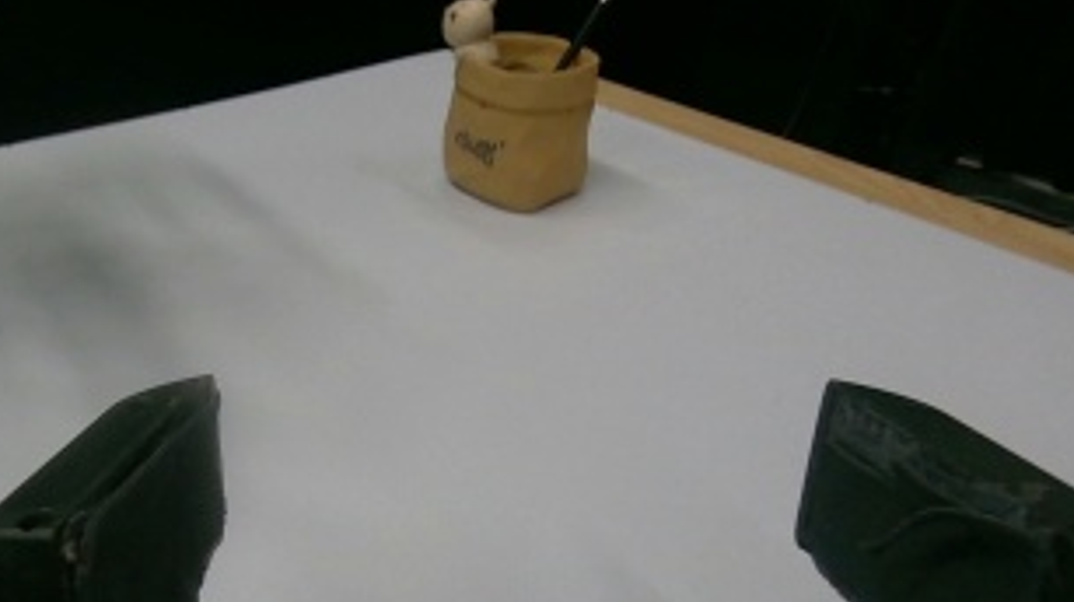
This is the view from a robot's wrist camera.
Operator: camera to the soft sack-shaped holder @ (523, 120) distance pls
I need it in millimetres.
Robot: Approximately 395 millimetres.
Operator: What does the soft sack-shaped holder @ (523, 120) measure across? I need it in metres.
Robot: Approximately 0.077 metres.
